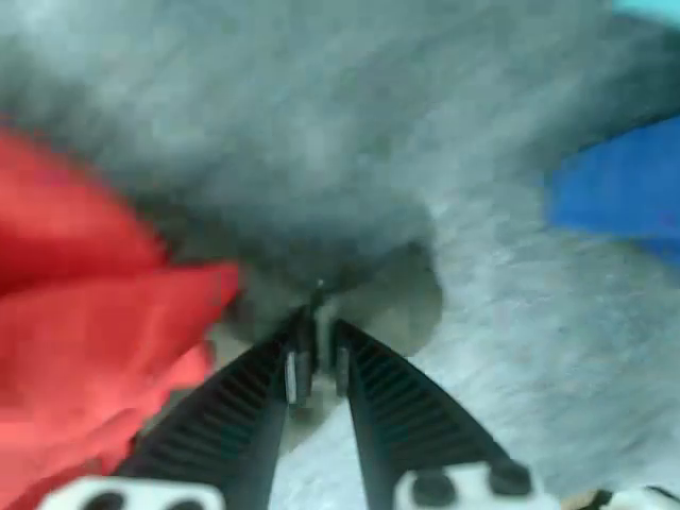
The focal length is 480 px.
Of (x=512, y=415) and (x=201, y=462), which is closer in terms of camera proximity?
(x=201, y=462)

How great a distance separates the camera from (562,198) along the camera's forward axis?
0.136m

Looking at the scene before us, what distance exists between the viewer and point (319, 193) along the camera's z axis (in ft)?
0.457

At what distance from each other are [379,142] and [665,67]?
3.17 inches

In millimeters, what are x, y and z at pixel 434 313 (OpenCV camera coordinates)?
(32, 19, 161)

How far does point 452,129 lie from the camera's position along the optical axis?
0.134 meters

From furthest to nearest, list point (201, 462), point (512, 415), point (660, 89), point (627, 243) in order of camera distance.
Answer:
1. point (512, 415)
2. point (627, 243)
3. point (660, 89)
4. point (201, 462)

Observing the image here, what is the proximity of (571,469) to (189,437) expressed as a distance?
7.29 inches

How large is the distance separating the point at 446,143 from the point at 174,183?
0.077 m

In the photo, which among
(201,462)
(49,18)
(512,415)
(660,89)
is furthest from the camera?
(512,415)

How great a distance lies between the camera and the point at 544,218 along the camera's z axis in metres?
0.151

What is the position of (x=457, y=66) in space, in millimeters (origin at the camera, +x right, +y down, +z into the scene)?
(31, -50, 126)

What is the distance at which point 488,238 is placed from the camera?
152 millimetres

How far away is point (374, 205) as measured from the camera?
14.3 centimetres

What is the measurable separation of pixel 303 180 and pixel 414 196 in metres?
0.034

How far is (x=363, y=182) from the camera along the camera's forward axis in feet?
0.456

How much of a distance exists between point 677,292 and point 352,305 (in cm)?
11.8

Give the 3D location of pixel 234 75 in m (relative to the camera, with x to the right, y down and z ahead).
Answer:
(-0.026, -0.045, 0.121)

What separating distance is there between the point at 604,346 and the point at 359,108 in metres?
0.129

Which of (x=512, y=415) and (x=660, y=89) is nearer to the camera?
(x=660, y=89)

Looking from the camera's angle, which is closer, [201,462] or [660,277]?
[201,462]

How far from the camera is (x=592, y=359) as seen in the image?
182 millimetres

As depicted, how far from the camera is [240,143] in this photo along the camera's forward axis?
0.130 m
